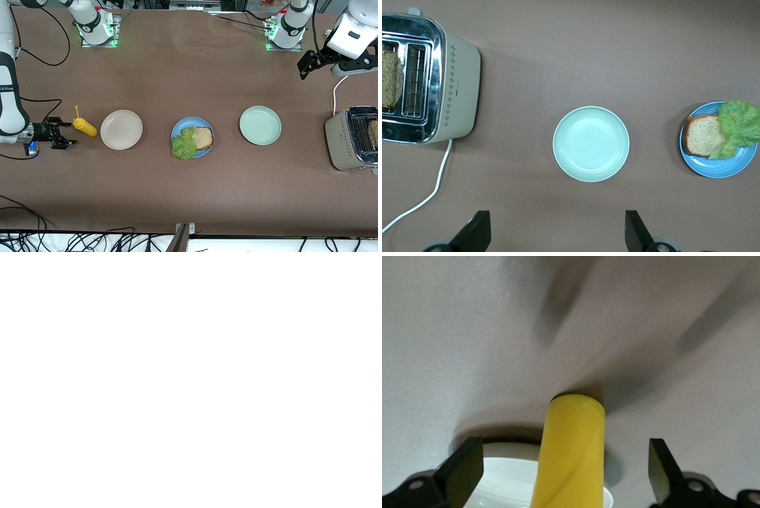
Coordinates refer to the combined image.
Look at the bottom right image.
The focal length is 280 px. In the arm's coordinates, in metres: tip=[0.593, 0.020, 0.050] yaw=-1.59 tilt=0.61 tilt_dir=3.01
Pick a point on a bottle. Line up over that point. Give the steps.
Bottle: pixel (569, 457)
Where the gripper would land: (576, 373)
Offset right in the picture ≈ -0.002 m
Offset up in the picture ≈ -0.025 m
Picture right, in the arm's axes = (cos(yaw), sin(yaw)) = (cos(-1.59), sin(-1.59)) = (-0.019, -1.000)
Picture up, in the arm's axes = (-sin(yaw), cos(yaw)) = (1.000, -0.019)
Move = offset right · picture right + offset up · picture up = -0.002 · (-0.019, -1.000) + (-0.025) · (1.000, -0.019) = (-0.025, 0.002) m
New position = tip + move = (0.593, 0.020) + (-0.025, 0.002) = (0.568, 0.022) m
Length of the move = √((-0.025)² + 0.002²) = 0.025 m
Lined up to begin with (within 0.02 m)? 0.025 ≥ 0.02, so no
